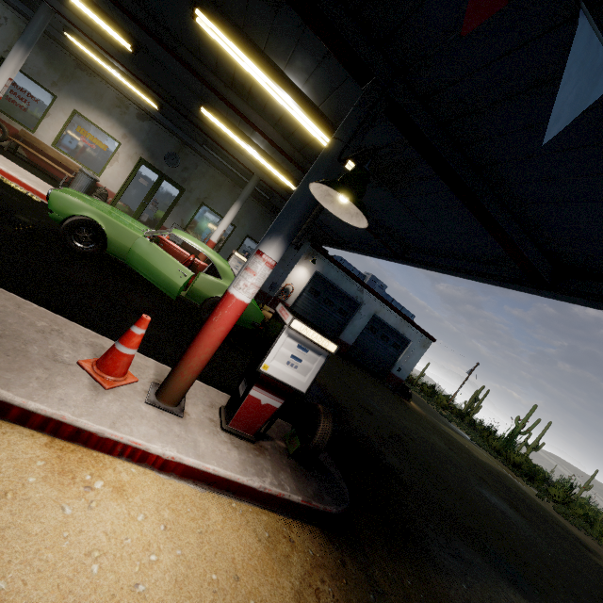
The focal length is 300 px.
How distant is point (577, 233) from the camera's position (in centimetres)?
338

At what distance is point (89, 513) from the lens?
197cm

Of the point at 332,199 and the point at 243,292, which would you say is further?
the point at 243,292

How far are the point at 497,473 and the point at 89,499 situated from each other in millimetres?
22064

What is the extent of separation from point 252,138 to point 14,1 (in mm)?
10032

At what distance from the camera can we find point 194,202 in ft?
42.0

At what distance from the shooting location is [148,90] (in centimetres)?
961

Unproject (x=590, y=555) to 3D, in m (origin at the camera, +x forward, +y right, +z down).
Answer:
(12.99, 12.44, 10.94)

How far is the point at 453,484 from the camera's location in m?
8.30

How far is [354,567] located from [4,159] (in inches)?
470

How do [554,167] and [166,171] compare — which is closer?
[554,167]

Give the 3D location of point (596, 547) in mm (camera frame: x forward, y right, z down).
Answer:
(17719, 17359, 14480)

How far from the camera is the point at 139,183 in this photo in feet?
39.9

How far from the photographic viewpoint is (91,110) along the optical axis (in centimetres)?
1107

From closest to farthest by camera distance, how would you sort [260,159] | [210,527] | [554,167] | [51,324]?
[210,527], [554,167], [51,324], [260,159]

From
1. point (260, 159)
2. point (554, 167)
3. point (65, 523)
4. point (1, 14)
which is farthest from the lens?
point (1, 14)

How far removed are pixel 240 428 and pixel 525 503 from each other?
17670 mm

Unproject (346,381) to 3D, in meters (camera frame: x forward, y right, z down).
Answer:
(12.20, 1.81, 3.22)

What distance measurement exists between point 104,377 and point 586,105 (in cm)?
375

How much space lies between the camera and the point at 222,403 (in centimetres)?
394

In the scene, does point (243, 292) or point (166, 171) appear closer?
point (243, 292)

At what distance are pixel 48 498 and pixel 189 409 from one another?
1511 mm

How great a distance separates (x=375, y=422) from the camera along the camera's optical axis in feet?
29.6
